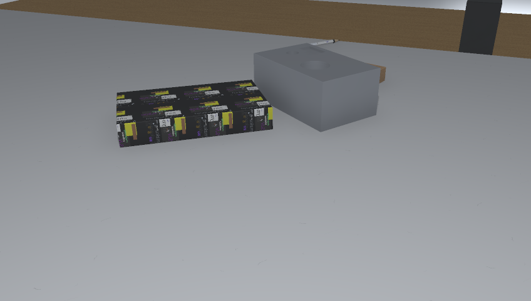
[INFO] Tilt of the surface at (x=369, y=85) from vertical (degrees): 0
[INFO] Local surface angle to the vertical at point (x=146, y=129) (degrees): 0
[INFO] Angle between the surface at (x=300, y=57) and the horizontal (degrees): 1
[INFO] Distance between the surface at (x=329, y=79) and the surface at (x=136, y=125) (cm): 24
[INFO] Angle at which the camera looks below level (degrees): 27
